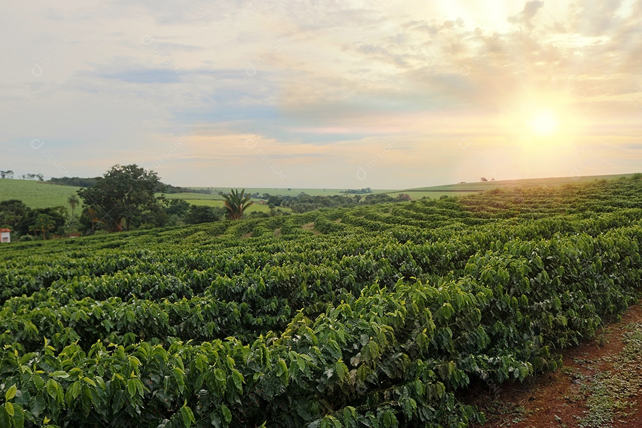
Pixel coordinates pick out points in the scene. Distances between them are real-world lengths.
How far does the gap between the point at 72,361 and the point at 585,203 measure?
32665 millimetres

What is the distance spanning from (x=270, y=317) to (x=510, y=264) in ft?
14.7

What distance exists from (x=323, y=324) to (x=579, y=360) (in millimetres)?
4224

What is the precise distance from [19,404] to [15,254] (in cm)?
3776

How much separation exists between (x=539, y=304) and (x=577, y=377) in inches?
43.3

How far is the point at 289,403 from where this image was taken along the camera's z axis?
12.7ft

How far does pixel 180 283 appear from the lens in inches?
382

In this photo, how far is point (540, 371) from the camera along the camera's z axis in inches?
225

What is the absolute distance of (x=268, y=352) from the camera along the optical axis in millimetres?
3889

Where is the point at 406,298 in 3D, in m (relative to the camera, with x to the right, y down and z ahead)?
(1.12, 1.10, 5.34)

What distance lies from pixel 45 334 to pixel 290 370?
5036 millimetres

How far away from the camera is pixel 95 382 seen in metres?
3.38

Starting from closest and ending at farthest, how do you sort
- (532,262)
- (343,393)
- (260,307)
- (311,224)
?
(343,393)
(532,262)
(260,307)
(311,224)

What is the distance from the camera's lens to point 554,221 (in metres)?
14.6

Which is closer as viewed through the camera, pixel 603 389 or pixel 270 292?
pixel 603 389

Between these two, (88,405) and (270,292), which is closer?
(88,405)

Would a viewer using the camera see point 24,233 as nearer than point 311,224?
No

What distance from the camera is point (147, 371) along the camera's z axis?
3744mm

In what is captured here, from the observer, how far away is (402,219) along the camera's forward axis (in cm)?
3148

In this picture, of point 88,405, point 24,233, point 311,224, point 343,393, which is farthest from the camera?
point 24,233

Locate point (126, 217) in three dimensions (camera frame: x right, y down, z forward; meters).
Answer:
(-28.62, 0.48, 59.84)

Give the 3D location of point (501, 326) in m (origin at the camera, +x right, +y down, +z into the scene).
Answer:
(2.53, 1.58, 5.70)

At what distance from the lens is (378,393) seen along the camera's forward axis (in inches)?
169
